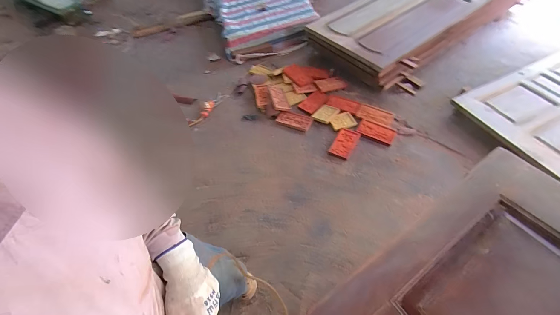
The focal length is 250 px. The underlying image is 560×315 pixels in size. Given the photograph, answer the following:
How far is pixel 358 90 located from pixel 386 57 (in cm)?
31.1

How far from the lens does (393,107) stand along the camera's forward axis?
6.530ft

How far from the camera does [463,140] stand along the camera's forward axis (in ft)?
5.847

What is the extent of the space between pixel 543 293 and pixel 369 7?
7.856 ft

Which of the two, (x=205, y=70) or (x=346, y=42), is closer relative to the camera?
(x=346, y=42)

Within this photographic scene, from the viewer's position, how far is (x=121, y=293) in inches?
8.95

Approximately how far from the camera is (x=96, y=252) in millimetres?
219

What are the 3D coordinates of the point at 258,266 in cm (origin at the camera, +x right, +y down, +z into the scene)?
(-11.0, 55.9, 128.0)

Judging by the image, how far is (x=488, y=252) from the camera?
0.611m

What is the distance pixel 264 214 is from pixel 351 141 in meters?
0.775

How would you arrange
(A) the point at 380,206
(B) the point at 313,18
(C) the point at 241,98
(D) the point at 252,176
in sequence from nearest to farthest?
(A) the point at 380,206 → (D) the point at 252,176 → (C) the point at 241,98 → (B) the point at 313,18

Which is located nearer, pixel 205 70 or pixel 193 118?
pixel 193 118

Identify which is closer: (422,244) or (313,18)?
(422,244)

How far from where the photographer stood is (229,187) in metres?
1.571

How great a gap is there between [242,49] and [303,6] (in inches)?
32.14

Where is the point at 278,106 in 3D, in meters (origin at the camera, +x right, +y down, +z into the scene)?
(-0.008, -0.389, 1.906)

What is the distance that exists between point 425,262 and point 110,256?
654mm

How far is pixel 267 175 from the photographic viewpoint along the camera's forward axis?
5.288ft

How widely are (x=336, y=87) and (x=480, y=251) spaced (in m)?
1.650

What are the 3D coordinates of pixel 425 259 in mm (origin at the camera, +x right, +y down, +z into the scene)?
(355, 249, 610)

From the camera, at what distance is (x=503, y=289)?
560mm

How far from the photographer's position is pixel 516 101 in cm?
174.0

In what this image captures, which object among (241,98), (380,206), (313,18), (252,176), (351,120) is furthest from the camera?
(313,18)
